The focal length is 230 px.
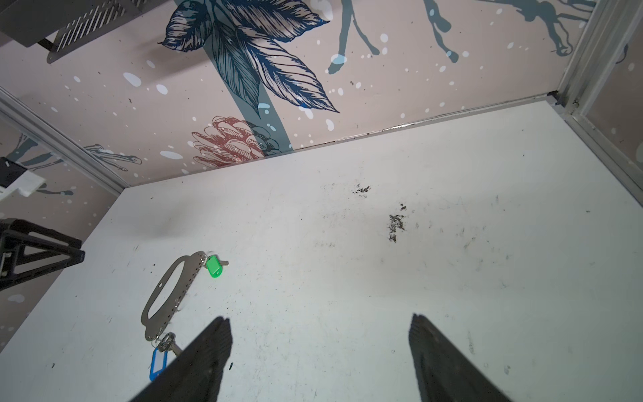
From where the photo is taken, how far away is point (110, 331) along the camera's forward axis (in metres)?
0.41

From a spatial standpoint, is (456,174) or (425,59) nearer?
(456,174)

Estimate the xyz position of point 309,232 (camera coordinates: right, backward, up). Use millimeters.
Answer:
(-20, -401, -59)

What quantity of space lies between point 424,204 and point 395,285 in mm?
133

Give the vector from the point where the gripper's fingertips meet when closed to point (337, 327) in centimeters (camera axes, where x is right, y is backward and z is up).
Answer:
(2.3, -20.4, -11.0)

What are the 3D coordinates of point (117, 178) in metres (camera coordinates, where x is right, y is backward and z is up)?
(-0.674, -0.746, 0.060)

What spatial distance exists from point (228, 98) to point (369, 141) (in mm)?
336

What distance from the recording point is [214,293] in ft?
1.28

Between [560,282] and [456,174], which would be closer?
[560,282]

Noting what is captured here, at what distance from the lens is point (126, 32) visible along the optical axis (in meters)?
0.44

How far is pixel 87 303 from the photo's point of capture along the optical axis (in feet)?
1.57

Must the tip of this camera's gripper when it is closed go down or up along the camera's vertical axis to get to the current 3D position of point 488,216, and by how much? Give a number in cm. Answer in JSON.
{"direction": "up", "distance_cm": 2.5}

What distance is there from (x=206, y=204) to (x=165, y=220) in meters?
0.12

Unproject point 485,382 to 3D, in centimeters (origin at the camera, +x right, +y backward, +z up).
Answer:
(4.6, -6.2, -4.8)

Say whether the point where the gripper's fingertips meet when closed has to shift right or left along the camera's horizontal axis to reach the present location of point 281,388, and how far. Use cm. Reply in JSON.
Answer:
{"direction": "left", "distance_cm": 4.8}

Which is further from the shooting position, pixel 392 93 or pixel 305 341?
pixel 392 93

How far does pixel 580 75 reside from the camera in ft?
1.25

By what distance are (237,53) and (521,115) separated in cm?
54.1

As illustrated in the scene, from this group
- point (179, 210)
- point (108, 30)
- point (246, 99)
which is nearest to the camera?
point (108, 30)

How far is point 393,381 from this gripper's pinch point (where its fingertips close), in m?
0.22

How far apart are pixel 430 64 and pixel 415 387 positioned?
1.551 ft

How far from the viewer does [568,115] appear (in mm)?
400

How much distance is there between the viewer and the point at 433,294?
286mm

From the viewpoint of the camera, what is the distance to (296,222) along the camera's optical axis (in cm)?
42.5

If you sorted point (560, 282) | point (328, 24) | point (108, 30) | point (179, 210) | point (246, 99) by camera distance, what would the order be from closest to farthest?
point (560, 282)
point (108, 30)
point (328, 24)
point (246, 99)
point (179, 210)

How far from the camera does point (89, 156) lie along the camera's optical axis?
2.244 feet

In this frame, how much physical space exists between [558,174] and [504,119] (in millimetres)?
133
